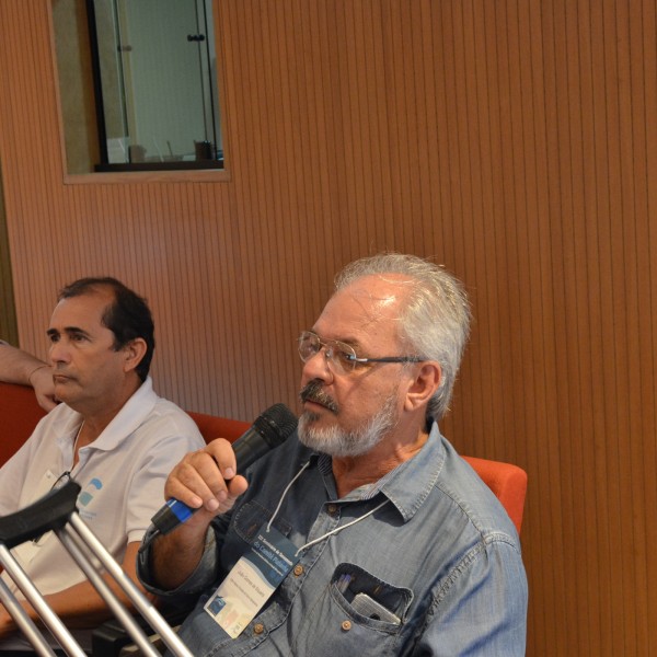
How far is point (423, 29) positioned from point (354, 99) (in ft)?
1.00

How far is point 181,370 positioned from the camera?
3742mm

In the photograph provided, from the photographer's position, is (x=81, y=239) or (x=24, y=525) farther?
(x=81, y=239)

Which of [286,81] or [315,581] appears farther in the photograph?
[286,81]

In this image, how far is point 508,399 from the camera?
2.75 m

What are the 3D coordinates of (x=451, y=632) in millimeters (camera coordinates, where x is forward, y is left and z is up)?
(1763, -209, -515)

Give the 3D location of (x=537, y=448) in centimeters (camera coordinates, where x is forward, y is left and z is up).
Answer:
(272, -55, -31)

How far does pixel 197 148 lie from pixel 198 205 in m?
0.22

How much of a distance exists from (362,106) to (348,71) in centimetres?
11

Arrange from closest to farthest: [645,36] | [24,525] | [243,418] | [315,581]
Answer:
[24,525] < [315,581] < [645,36] < [243,418]

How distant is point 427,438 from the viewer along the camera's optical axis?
2.12 metres

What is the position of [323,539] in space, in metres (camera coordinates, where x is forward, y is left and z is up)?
(2.02, 0.01, -0.41)

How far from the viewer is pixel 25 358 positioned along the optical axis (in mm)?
3488

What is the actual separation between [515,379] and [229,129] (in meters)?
1.27

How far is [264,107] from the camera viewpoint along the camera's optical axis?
127 inches

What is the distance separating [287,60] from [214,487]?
1.70 m

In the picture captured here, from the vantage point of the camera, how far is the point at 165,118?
3729 millimetres

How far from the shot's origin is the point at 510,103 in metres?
2.60

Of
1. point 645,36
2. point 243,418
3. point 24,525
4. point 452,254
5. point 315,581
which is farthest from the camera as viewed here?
point 243,418

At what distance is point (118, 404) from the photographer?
2.87 meters

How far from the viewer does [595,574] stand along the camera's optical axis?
269cm

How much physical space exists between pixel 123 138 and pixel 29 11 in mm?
637

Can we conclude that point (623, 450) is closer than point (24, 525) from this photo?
No
